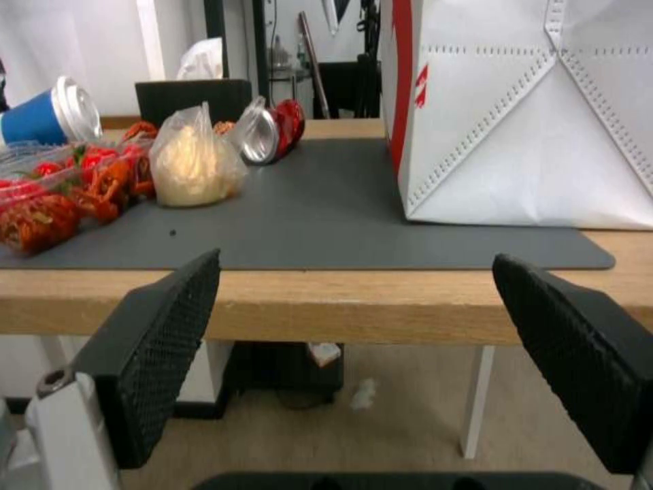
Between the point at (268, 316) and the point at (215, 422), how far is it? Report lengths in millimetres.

Approx. 1068 mm.

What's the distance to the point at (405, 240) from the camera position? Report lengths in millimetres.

Approx. 243 mm.

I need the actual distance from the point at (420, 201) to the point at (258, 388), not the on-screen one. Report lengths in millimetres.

Approx. 1103 mm.

